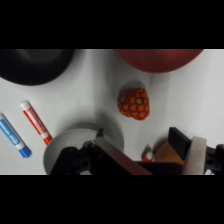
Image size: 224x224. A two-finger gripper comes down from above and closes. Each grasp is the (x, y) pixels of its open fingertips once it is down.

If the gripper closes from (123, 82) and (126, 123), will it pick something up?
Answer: Yes

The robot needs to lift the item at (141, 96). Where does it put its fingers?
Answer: [[115, 115], [151, 88]]

